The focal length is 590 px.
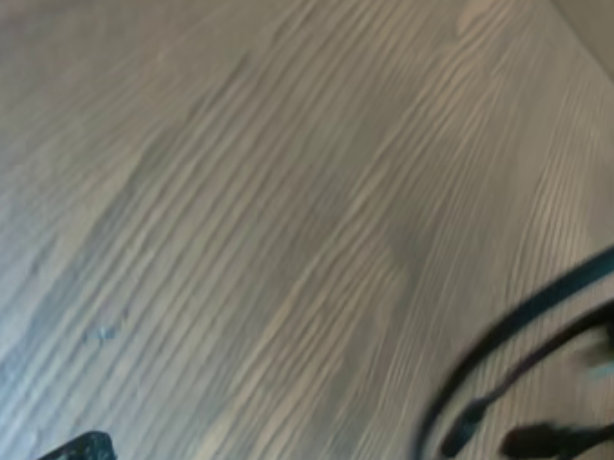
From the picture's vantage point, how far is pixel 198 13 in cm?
41.6

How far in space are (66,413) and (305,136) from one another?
23.9cm

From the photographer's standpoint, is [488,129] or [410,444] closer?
[410,444]

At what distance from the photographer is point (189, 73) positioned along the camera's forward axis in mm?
394

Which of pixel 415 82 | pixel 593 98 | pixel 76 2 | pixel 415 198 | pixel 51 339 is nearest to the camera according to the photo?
pixel 51 339

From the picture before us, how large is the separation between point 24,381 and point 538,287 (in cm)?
42.5

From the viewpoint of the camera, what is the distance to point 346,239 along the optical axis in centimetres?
41.6

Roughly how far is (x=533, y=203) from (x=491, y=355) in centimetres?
18.9

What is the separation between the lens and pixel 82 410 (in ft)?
0.937

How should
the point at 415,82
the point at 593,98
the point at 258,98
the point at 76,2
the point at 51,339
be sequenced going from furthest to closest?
the point at 593,98 > the point at 415,82 > the point at 258,98 > the point at 76,2 > the point at 51,339

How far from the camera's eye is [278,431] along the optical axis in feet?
1.098

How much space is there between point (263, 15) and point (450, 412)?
323 mm

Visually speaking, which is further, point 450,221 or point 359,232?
point 450,221

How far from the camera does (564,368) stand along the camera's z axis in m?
0.508

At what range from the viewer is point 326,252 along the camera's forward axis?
1.321 feet

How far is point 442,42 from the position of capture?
0.581m

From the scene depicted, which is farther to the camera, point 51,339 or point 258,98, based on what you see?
point 258,98

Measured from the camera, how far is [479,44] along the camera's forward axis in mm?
620

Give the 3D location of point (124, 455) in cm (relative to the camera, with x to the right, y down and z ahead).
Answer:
(-8.7, 10.8, 28.8)

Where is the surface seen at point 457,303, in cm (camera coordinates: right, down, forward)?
(12.0, 5.9, 45.8)

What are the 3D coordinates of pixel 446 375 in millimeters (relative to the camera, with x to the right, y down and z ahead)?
(103, 108, 422)

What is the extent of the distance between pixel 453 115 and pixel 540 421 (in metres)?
0.285

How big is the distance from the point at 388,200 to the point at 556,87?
37.0 cm
